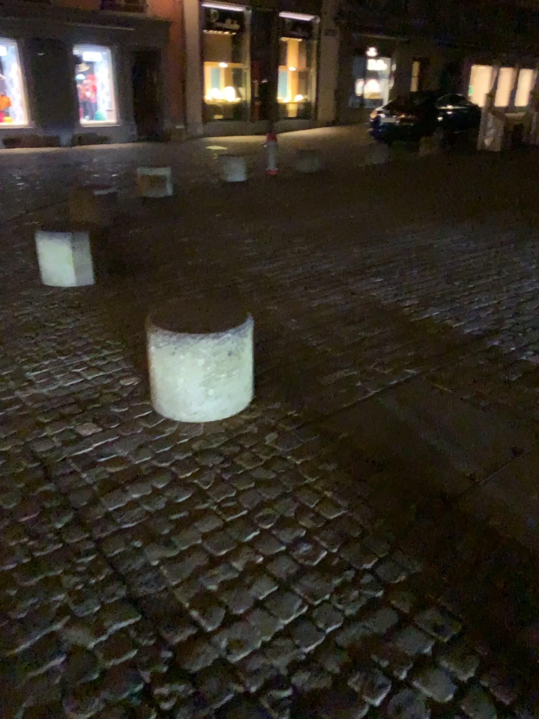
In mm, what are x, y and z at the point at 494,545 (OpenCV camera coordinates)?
(735, 629, 1922)

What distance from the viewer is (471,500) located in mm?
2119

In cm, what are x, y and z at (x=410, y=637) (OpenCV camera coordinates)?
(38, 77, 159)

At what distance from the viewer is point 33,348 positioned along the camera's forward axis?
336 cm

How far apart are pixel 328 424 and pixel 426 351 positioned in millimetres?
989

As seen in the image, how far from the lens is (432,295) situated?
4.18m

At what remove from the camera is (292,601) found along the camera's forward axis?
5.62ft

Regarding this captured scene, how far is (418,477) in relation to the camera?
225cm

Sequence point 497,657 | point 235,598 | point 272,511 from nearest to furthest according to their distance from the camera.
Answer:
point 497,657 < point 235,598 < point 272,511

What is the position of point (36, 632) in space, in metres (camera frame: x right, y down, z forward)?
(-0.63, 0.76, 1.60)

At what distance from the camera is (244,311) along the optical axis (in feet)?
12.4

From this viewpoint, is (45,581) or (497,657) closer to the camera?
(497,657)

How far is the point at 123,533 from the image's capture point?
6.45 ft

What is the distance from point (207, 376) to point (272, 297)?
167 centimetres

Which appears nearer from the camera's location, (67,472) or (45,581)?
(45,581)

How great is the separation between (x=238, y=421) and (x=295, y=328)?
1104 mm

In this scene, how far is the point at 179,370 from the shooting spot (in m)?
2.50

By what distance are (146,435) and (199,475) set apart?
38cm

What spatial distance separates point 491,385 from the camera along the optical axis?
2934 mm

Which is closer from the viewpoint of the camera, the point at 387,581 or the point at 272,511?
the point at 387,581

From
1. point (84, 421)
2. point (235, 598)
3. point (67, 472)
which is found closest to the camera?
point (235, 598)

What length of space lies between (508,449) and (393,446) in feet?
1.53

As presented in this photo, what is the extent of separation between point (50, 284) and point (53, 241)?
1.02 ft
